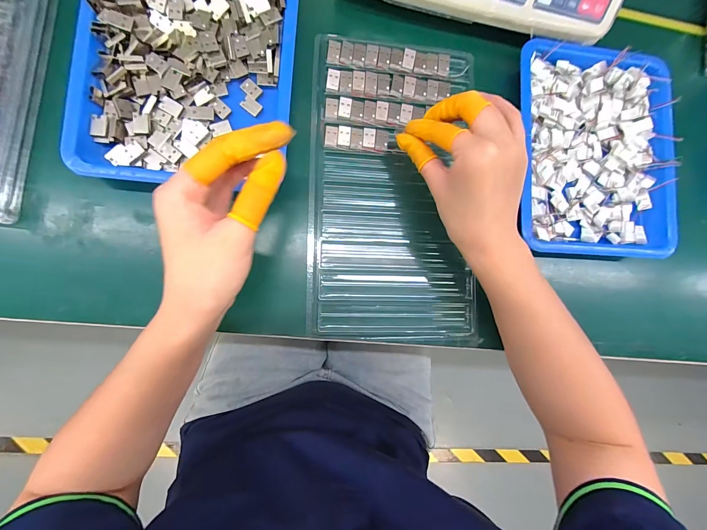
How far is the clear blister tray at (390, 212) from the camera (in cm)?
30.6
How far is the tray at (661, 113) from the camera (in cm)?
32.4
